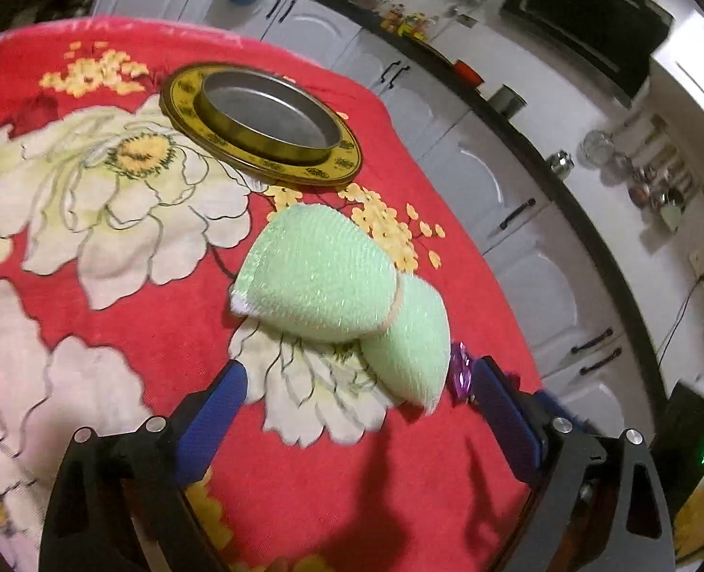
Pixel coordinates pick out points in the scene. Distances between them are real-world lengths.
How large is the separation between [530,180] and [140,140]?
82.5 cm

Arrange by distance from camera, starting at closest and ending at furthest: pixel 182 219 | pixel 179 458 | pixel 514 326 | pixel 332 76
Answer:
pixel 179 458 < pixel 182 219 < pixel 514 326 < pixel 332 76

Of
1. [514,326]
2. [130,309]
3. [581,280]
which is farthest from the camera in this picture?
[581,280]

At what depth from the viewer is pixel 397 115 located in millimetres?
969

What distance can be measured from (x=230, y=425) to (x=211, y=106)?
202 millimetres

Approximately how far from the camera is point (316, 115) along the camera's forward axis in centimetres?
26.7

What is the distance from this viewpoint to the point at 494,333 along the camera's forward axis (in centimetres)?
27.1

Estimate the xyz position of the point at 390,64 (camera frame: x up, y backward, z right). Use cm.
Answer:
(91.3, -95.9, 15.5)

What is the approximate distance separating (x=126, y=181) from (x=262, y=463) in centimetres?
14.6

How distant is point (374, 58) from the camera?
3.336 ft

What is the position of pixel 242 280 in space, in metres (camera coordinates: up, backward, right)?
(0.002, -0.120, -0.047)

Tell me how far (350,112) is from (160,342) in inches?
13.79

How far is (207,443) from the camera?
7.4 centimetres

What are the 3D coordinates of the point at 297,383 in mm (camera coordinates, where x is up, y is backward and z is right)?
(-44, -127, -25)

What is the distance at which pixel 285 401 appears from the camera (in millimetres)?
119

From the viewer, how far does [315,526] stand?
94 millimetres

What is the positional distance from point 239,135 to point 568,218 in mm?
744

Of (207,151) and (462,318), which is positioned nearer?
(207,151)

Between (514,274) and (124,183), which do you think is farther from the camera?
(514,274)

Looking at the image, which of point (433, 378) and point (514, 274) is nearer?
point (433, 378)

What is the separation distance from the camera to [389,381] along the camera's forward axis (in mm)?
150

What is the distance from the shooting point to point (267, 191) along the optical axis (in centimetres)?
17.4
